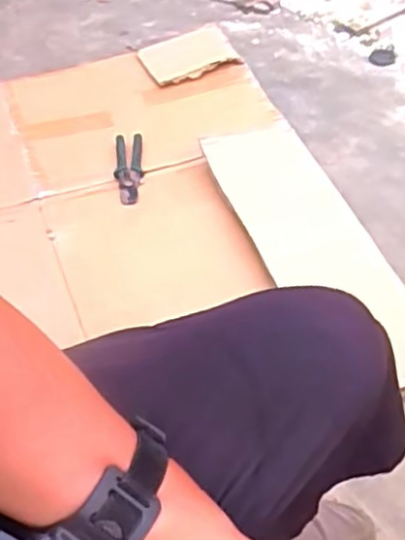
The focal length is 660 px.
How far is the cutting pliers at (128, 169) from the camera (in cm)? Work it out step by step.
Edges: (134, 134), (134, 204)
Physical size parallel to the image plane ≈ 13.0 cm
Apparent size = 204 − 134 = 70 px
Distance from the camera = focal length × physical size / apparent size = 660 × 13.0 / 70 = 122.6 cm
